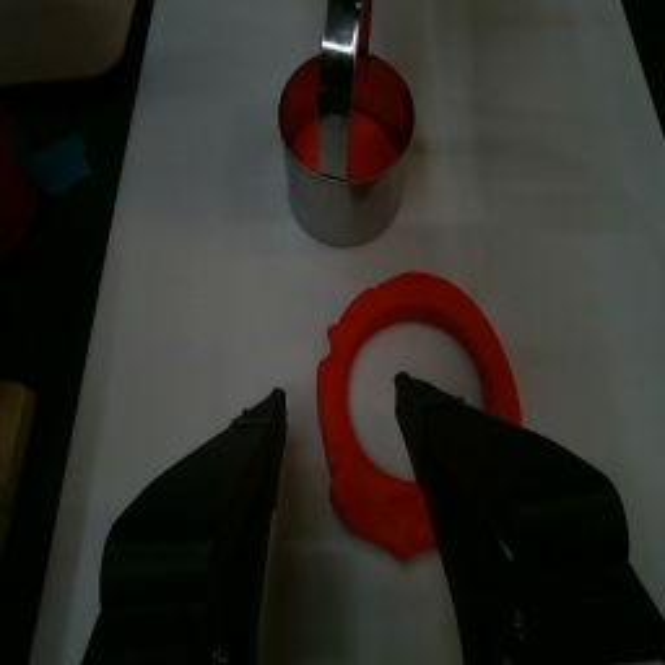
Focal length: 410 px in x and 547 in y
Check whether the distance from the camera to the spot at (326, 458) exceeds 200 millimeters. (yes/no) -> No
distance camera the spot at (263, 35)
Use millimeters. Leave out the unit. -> 224
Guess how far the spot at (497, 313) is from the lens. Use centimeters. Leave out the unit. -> 16.9
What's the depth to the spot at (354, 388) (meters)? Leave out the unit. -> 0.160
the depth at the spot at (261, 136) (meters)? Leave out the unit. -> 0.201
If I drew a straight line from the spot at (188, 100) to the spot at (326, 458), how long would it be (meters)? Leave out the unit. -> 0.157
